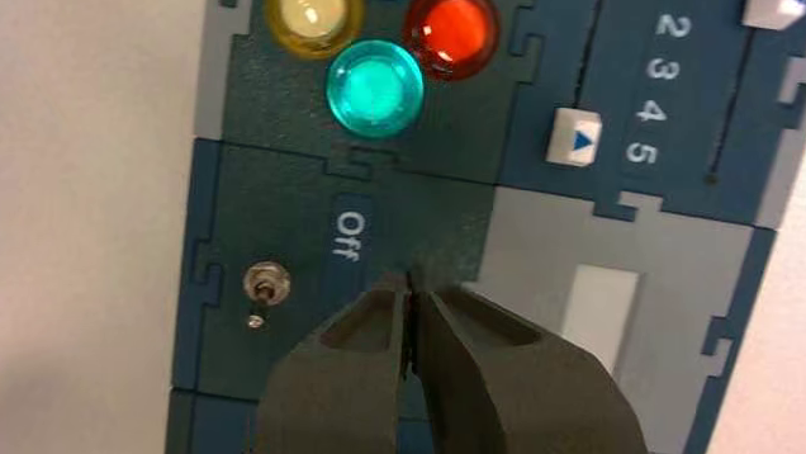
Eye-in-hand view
Input: The green button at (374, 85) to the toggle switch at (265, 284), how far?
Output: Roughly 3.3 inches in a straight line.
Input: Measured side to side, is the green button larger than 3 inches? (Y/N)
Output: N
